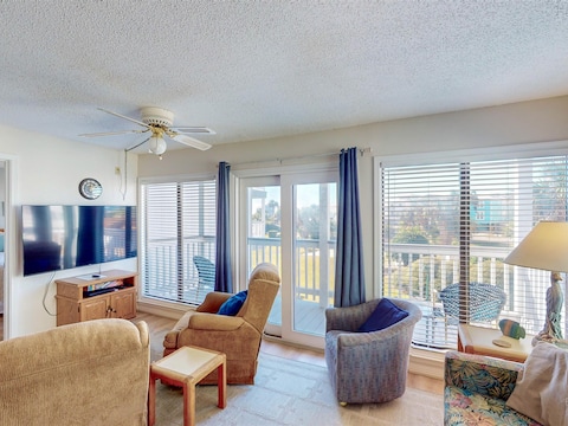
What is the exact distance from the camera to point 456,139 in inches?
102

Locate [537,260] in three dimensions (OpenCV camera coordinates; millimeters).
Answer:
(1507, 285, 1704)

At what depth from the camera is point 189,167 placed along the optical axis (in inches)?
159

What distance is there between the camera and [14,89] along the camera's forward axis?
2.14m

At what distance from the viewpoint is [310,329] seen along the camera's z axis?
3.31 meters

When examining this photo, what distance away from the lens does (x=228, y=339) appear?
2.47 m

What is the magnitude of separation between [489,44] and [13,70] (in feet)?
9.44

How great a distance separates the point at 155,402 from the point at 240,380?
0.68 meters

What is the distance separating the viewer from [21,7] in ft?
4.23

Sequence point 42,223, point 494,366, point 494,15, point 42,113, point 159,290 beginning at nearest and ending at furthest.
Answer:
point 494,15 < point 494,366 < point 42,113 < point 42,223 < point 159,290

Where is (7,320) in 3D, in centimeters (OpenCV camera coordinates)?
(-296, 115, 308)

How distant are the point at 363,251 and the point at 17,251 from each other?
3754mm

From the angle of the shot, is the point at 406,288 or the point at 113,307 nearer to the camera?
the point at 406,288

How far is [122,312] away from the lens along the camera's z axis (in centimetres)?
387

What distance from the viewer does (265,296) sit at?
2506 mm

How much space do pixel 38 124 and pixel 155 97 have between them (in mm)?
1708

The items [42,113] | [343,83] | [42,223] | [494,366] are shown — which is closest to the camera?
[494,366]

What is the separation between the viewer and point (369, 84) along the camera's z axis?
6.75 ft

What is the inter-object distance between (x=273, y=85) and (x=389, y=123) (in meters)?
1.35

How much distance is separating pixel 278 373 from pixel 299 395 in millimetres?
382

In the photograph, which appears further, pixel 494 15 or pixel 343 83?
pixel 343 83

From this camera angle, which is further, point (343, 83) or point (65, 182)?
point (65, 182)

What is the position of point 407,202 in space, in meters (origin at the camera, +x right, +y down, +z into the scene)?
(1.21, -0.10, 2.81)
